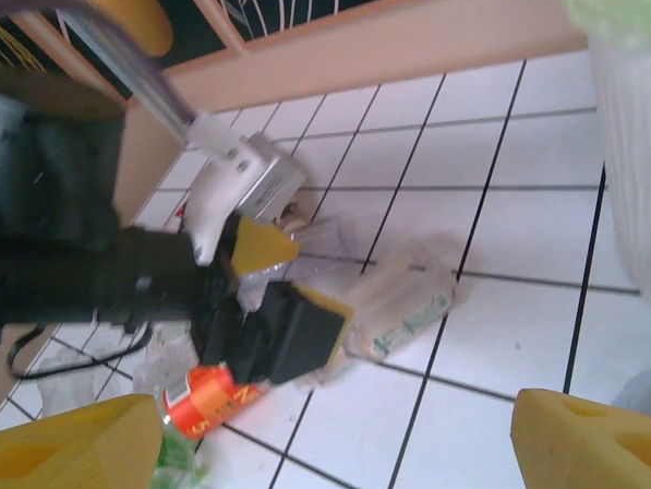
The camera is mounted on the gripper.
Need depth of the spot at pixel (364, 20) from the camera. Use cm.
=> around 57 cm
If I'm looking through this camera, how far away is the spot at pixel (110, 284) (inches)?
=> around 9 in
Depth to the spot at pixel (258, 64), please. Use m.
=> around 0.71 m
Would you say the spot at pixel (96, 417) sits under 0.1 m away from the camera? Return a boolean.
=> true
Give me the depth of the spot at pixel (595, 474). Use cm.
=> around 6 cm
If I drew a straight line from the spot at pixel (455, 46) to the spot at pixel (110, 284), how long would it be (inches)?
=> around 20 in
